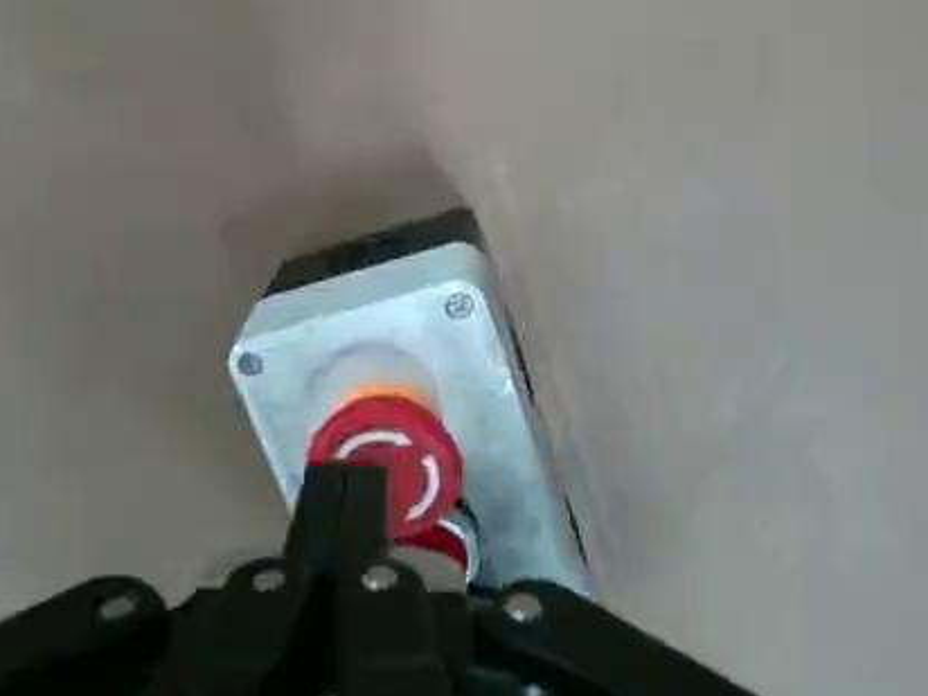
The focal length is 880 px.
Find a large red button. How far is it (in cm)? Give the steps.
Pixel: (381, 429)
Endpoints: (340, 408), (450, 509)
Apparent span = √((450 − 340)² + (509 − 408)²) = 149 px
Physical span ≈ 3.7 cm
Depth = focal length × physical span / apparent span = 880 × 3.7 / 149 = 21.9 cm
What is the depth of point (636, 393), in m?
0.297
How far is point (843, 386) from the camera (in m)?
0.292
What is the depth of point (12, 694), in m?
0.089
